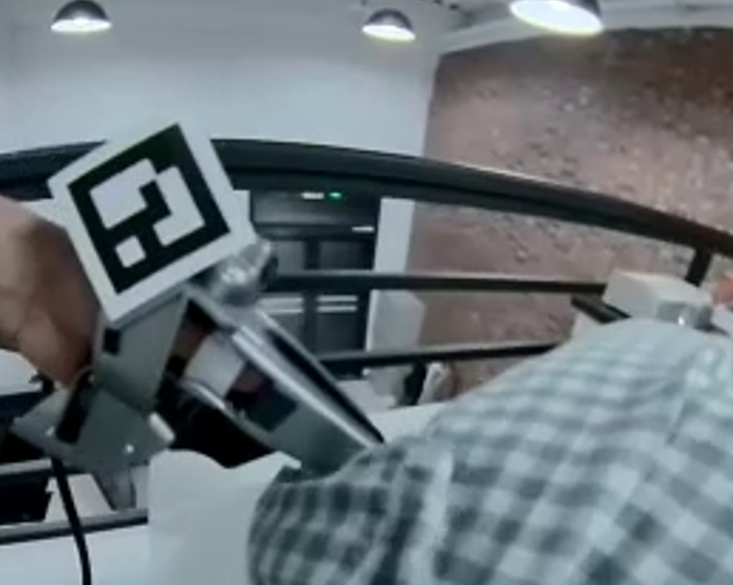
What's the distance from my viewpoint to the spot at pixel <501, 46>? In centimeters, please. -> 491
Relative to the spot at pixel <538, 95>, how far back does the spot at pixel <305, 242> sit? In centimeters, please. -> 199
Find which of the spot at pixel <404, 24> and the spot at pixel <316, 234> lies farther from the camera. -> spot at pixel <316, 234>
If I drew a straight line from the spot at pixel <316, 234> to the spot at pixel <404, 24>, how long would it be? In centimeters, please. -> 297
